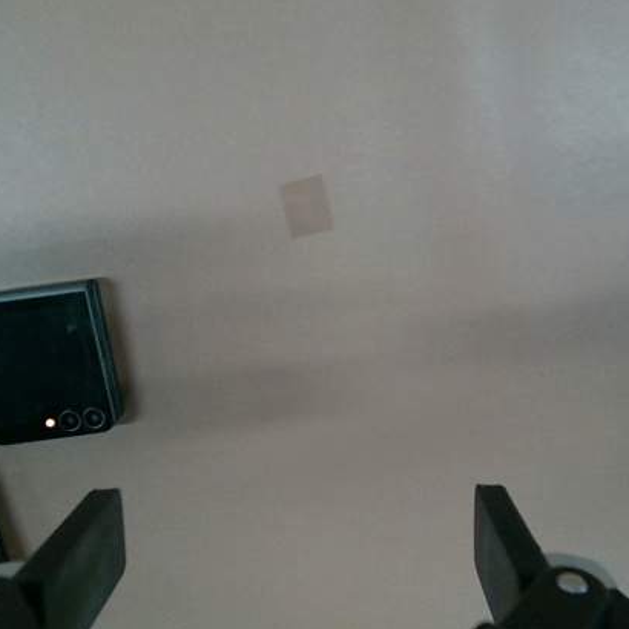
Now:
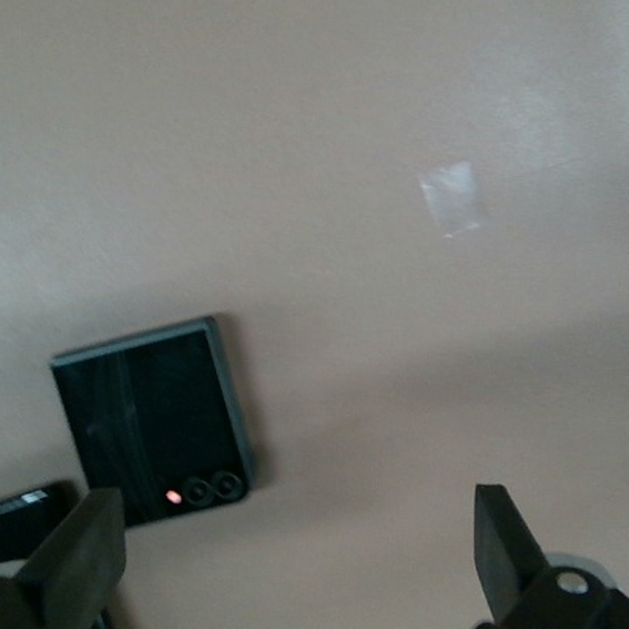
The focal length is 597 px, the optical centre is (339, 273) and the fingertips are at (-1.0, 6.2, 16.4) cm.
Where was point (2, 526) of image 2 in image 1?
out of view
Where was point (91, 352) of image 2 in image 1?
out of view
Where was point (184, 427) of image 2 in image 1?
[62, 368]
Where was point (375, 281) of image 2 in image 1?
[234, 266]
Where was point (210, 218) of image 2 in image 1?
[99, 198]
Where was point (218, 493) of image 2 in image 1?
[87, 424]
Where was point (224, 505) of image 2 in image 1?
[92, 433]
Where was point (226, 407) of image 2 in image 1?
[98, 357]
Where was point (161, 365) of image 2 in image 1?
[46, 317]
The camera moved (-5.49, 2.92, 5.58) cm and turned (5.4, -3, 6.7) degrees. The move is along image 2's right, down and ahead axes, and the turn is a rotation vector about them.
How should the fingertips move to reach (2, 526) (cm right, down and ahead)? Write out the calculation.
In image 1: out of view, so can't triangulate
Depth by eye ≈ 26.6 cm
Right of the camera ≈ -15.2 cm
Down from the camera ≈ 11.4 cm
Offset = (right, down, depth) − fingertips = (-15.2, 11.4, 26.6) − (-1.0, 6.2, 16.4) = (-14.2, 5.2, 10.2) cm
Would the fingertips close on that exact spot? no
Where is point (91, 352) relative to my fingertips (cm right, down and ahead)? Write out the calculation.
In image 1: out of view, so can't triangulate
Depth by eye ≈ 25.9 cm
Right of the camera = (x − centre x) × depth ÷ focal length = (91 − 339) × 25.9 ÷ 597 = -10.8 cm
Down from the camera = (y − centre y) × depth ÷ focal length = (352 − 273) × 25.9 ÷ 597 = 3.4 cm
Offset = (right, down, depth) − fingertips = (-10.8, 3.4, 25.9) − (-1.0, 6.2, 16.4) = (-9.8, -2.8, 9.5) cm
Would the fingertips close on that exact spot? no
